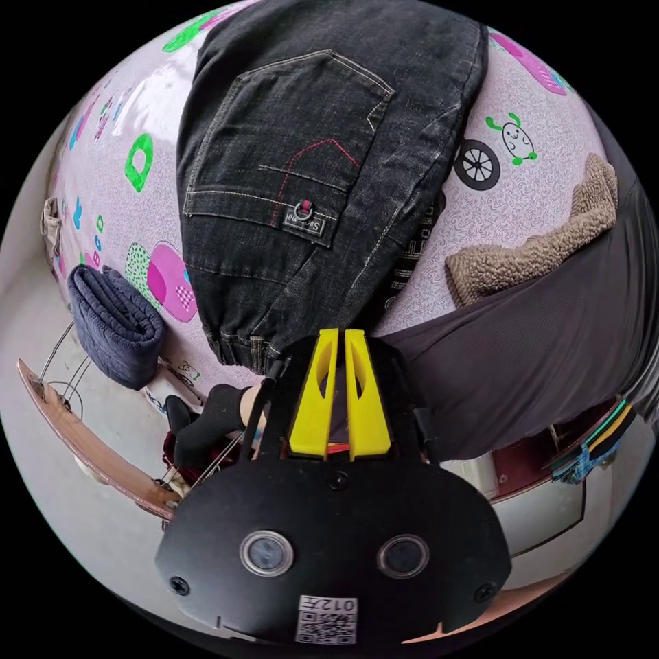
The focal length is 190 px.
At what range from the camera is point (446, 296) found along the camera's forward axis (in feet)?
0.527

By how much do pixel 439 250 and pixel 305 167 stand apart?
12.0cm

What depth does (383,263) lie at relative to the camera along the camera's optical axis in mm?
128

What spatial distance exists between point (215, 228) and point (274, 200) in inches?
2.06

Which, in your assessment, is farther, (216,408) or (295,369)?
(216,408)

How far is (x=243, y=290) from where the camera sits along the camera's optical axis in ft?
0.497

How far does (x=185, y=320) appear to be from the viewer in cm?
23.8

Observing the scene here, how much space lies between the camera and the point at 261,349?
191 mm

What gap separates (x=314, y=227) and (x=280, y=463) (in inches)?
5.24

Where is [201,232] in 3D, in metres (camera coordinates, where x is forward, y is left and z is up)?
(0.121, 0.106, 0.082)

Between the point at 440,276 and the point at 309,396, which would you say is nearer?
the point at 309,396

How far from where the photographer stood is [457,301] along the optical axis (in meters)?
0.157

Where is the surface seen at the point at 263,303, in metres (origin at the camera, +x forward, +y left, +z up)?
(0.158, 0.061, 0.027)

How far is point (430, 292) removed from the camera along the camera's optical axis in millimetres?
162

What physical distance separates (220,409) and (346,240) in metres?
0.322

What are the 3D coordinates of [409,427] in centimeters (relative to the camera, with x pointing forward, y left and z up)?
(6.6, -2.9, -3.6)

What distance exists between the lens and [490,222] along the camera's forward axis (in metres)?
0.111

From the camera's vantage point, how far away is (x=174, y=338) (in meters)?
0.269

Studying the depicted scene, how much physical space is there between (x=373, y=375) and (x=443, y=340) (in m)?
0.097

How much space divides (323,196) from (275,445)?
0.458ft

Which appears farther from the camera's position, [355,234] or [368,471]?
[355,234]

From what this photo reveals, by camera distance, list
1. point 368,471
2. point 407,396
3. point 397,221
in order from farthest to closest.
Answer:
1. point 397,221
2. point 407,396
3. point 368,471

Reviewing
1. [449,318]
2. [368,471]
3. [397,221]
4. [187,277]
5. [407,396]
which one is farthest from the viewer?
[187,277]
